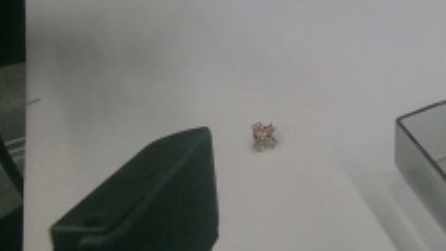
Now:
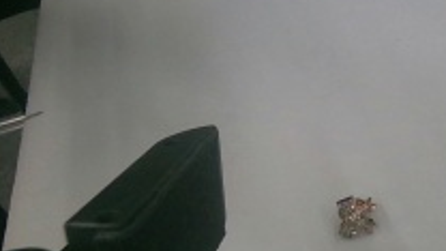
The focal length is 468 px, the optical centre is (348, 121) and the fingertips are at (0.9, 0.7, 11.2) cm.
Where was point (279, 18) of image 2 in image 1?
[214, 36]
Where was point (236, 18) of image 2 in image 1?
[183, 37]
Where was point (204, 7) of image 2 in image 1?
[158, 31]
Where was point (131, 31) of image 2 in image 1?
[104, 48]
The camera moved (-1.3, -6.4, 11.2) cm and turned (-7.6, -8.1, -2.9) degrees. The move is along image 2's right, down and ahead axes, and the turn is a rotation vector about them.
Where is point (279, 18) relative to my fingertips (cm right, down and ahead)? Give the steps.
Match in image 1: (214, 36)
Lens distortion: small
Corrected for the turn = (214, 36) rotated by (7.6, 8.1, 2.9) degrees = (286, -32)
Disparity in y = -32 − 18 = -50 px
Pixels from centre = -32 − 121 = -153 px
Depth = (focal length × move down − pixels from centre × move ahead) / disparity = (468 × (-6.4) − (-153) × 11.2) / (-50) = (-2995.2 − (-1713.6)) / (-50) = -1281.6 / (-50) = 25.6 cm
Right of the camera = (x − centre x) × depth / focal length = (279 − 348) × 25.6 / 468 = -3.8 cm
Down from the camera = (y − centre y) × depth / focal length = (18 − 121) × 25.6 / 468 = -5.6 cm
From the fingertips = (right, down, depth) − fingertips = (-3.8, -5.6, 25.6) − (0.9, 0.7, 11.2) = (-4.7, -6.3, 14.4) cm
Would the fingertips close on that exact spot? no
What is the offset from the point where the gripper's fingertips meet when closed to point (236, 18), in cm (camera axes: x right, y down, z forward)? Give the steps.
Match in image 1: (183, 37)
Lens distortion: small
Corrected for the turn = (183, 37) rotated by (7.6, 8.1, 2.9) degrees = (256, -31)
Disparity in y = -31 − 18 = -49 px
Pixels from centre = -31 − 121 = -152 px
Depth = (focal length × move down − pixels from centre × move ahead) / disparity = (468 × (-6.4) − (-152) × 11.2) / (-49) = (-2995.2 − (-1702.4)) / (-49) = -1292.8 / (-49) = 26.4 cm
Right of the camera = (x − centre x) × depth / focal length = (236 − 348) × 26.4 / 468 = -6.3 cm
Down from the camera = (y − centre y) × depth / focal length = (18 − 121) × 26.4 / 468 = -5.8 cm
From the fingertips = (right, down, depth) − fingertips = (-6.3, -5.8, 26.4) − (0.9, 0.7, 11.2) = (-7.2, -6.5, 15.2) cm
Would the fingertips close on that exact spot? no
